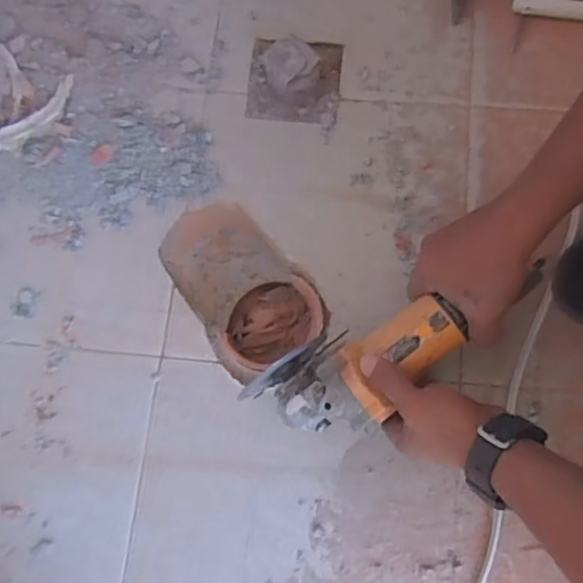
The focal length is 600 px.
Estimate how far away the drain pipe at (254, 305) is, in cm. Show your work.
Edge pixels: (192, 209), (287, 352)
Actual size ≈ 18.9 cm
Size in the image = √((287 − 192)² + (352 − 209)²) = 172 px
Distance from the camera = focal length × actual size / size in the image = 600 × 18.9 / 172 = 65.9 cm
